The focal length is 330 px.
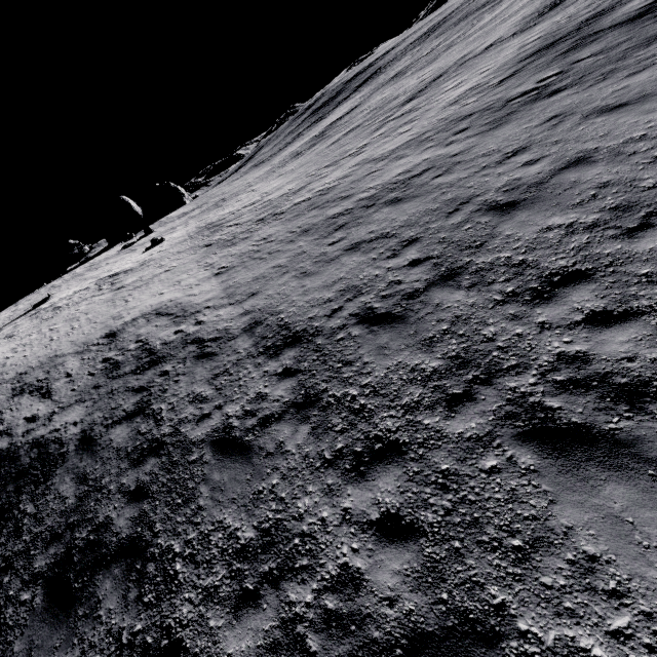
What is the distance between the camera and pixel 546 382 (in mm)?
4465

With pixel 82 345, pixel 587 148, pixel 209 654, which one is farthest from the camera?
pixel 82 345

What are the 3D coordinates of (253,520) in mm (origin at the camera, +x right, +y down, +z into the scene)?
(-1234, 3147, 5371)

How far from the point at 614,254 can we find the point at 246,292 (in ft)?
33.9

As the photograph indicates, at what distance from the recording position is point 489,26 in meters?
27.5

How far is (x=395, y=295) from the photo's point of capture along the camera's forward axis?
7574mm

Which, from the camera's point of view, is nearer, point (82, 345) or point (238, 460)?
point (238, 460)

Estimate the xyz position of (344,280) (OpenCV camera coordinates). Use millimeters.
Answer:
(448, -1345, 9258)

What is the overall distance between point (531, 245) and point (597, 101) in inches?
245

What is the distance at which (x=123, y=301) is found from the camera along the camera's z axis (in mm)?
18516

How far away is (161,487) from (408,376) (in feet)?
18.5

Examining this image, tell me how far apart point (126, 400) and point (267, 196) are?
19.7m

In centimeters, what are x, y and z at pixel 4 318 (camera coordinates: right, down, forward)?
(-3469, -104, 3519)

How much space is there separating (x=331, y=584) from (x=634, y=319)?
5.30 metres

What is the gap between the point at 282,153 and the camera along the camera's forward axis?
54156 mm

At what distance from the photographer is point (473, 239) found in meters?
7.52

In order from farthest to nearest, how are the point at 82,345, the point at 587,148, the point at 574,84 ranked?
1. the point at 82,345
2. the point at 574,84
3. the point at 587,148

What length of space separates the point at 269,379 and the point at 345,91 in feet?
243

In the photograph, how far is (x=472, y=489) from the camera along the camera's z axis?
4.06m

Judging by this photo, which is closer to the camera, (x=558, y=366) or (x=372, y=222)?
(x=558, y=366)

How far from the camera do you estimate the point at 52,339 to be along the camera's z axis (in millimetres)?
17797

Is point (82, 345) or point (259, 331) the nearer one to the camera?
point (259, 331)

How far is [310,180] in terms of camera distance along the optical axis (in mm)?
21703
